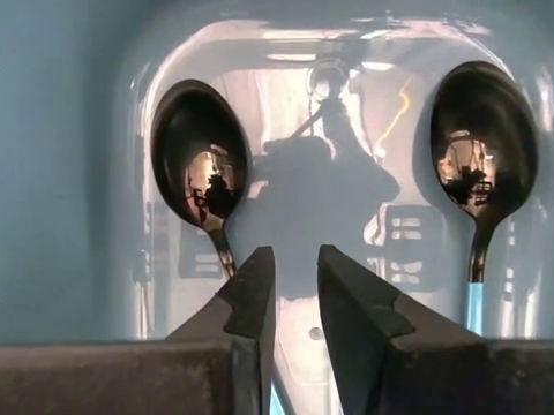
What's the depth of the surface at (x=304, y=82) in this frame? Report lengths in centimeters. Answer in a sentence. From the viewpoint of this photo, the surface at (x=304, y=82) is 13.5 centimeters away.
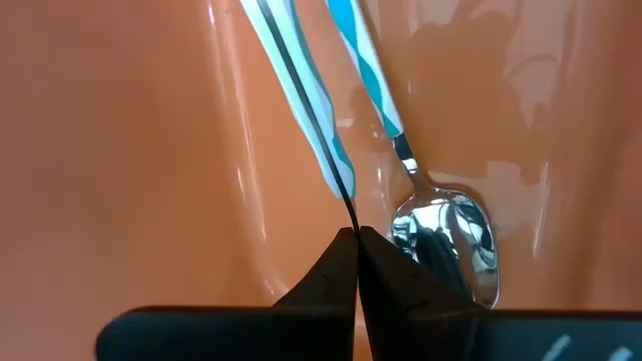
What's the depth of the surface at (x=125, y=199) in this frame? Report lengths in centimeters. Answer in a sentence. From the viewpoint of this photo, the surface at (x=125, y=199) is 12.6 centimeters away.
